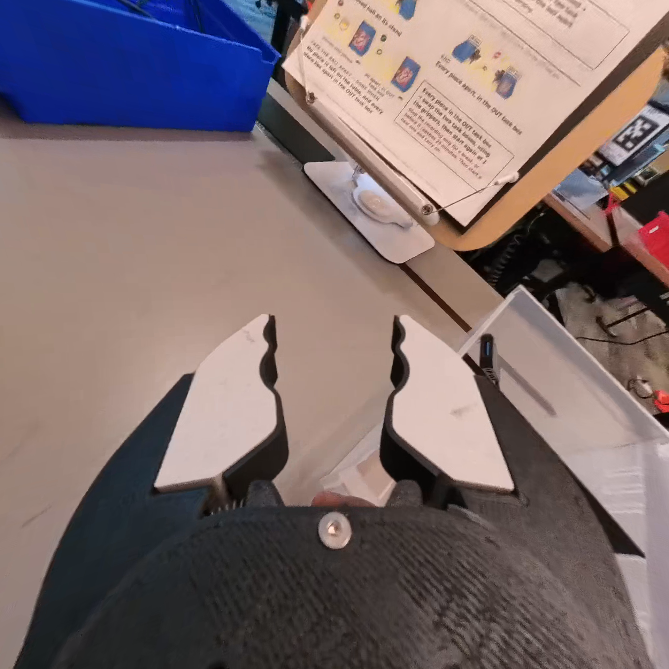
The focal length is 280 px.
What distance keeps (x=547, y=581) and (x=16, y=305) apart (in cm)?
29.3

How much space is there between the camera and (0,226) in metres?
0.210

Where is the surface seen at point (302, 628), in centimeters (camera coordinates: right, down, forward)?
(-0.4, 4.2, 4.0)

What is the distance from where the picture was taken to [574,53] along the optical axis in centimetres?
26.2

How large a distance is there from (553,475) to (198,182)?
1.300ft

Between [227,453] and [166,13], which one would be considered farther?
[166,13]

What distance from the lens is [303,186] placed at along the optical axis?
422 millimetres

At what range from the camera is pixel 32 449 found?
157mm

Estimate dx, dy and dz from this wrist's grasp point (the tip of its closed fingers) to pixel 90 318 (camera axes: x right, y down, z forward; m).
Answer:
(-0.178, -0.003, 0.059)

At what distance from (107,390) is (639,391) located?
3.486 metres

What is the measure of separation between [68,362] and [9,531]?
0.304 ft

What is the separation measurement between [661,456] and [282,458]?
392 millimetres

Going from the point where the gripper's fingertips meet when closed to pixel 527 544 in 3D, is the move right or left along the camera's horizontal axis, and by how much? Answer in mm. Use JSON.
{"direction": "right", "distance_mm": 36}

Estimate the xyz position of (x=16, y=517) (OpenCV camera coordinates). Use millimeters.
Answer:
(-162, 93, 143)

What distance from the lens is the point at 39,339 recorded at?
0.606 feet

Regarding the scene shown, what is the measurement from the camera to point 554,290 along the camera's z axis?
1833mm

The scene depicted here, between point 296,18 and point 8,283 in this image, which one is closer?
point 8,283

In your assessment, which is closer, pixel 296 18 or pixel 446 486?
pixel 446 486

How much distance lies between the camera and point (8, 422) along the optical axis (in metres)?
0.159

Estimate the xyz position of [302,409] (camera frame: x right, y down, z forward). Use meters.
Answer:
(-0.027, 0.064, 0.239)

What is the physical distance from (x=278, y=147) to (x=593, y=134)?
0.398 metres

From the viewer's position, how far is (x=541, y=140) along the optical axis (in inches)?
11.13

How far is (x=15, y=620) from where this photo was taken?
5.01 inches

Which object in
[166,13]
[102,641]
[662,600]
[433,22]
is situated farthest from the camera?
[166,13]

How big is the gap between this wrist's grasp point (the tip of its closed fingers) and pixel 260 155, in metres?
0.389

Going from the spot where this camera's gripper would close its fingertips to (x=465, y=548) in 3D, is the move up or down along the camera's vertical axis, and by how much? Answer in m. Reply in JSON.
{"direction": "down", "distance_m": 0.044}

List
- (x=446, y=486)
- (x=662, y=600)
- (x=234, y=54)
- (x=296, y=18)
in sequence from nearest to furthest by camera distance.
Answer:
1. (x=446, y=486)
2. (x=662, y=600)
3. (x=234, y=54)
4. (x=296, y=18)
